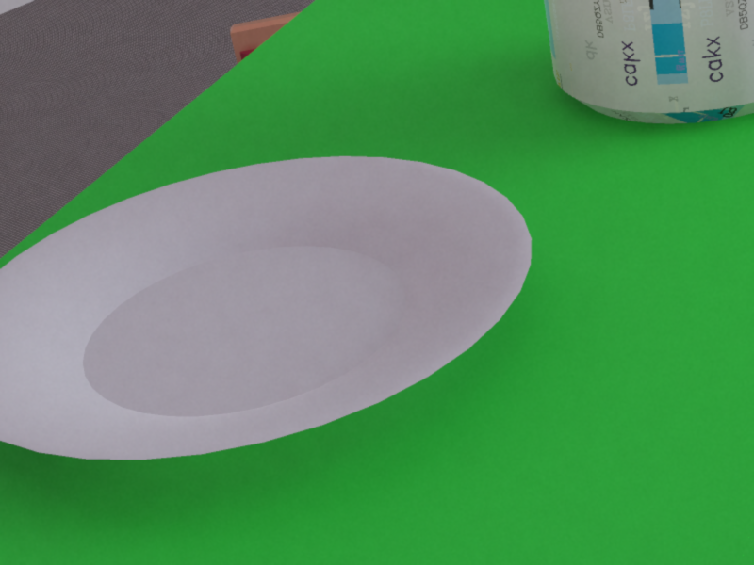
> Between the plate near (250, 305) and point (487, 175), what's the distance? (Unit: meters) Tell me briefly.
About 0.088 m, straight-line.
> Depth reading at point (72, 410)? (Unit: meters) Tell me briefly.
Close to 0.344 m.
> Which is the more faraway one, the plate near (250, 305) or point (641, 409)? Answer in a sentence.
The plate near (250, 305) is farther.
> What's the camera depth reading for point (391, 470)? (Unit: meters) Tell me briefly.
About 0.321 m from the camera.
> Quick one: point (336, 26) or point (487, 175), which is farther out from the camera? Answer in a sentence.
Point (336, 26) is farther.
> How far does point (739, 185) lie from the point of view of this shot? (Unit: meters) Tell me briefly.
Approximately 0.405 m.
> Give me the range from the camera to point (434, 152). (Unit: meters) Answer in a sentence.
It's 0.459 m away.
